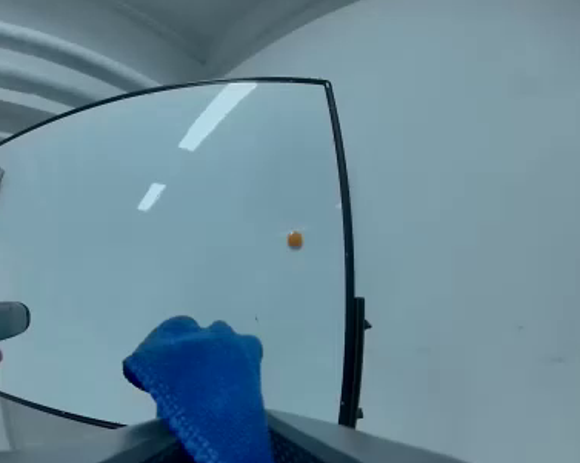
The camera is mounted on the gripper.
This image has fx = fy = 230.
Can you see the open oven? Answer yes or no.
no
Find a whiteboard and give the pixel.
(153, 240)
